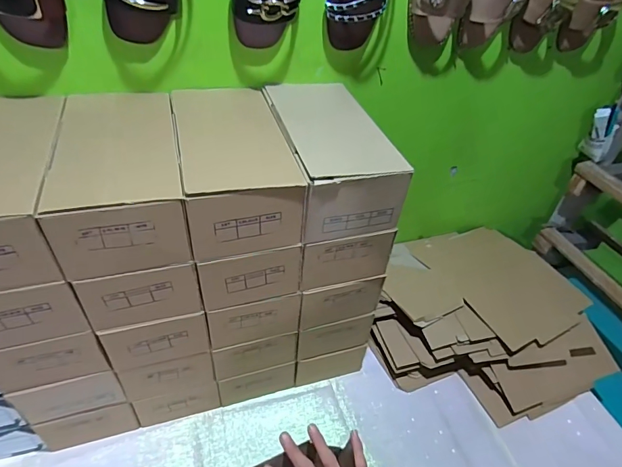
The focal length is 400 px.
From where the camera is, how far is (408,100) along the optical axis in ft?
2.912

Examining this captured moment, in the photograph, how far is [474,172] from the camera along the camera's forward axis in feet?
3.169

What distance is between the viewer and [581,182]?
949 millimetres

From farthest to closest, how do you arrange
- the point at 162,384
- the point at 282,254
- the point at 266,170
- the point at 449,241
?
the point at 449,241, the point at 162,384, the point at 282,254, the point at 266,170

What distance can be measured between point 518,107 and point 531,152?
0.459ft

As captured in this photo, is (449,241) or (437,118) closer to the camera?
(437,118)

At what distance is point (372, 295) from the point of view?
26.39 inches

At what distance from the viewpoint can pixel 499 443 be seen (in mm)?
753

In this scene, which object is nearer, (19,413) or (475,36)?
(19,413)

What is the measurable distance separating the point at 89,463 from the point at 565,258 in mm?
1136

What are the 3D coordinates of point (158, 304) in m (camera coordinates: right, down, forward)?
(-0.198, 0.093, 0.526)

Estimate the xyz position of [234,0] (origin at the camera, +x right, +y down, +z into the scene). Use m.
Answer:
(-0.103, -0.315, 0.546)

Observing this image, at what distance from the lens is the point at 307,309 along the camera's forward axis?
0.635 m

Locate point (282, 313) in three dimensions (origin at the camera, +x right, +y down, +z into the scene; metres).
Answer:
(-0.044, 0.124, 0.625)

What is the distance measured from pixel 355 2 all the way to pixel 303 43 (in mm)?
101

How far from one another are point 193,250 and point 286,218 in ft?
0.391

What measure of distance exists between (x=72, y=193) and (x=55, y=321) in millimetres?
178

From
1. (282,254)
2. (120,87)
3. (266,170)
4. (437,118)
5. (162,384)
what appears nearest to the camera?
(266,170)

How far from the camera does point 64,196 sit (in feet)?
1.370

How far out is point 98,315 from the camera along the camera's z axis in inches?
19.86

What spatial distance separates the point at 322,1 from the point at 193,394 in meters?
0.671

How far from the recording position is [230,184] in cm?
45.7

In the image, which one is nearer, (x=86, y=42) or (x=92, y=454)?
(x=86, y=42)
